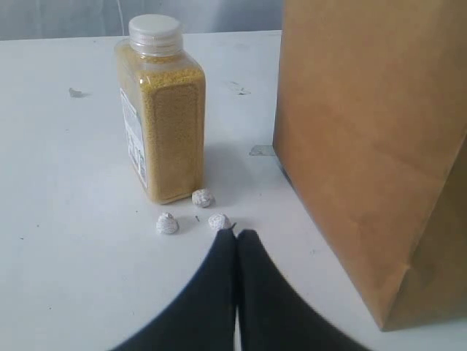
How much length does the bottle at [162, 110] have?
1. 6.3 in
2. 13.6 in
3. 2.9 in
1.
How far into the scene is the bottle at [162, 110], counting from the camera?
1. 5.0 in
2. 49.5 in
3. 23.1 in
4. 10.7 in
4.
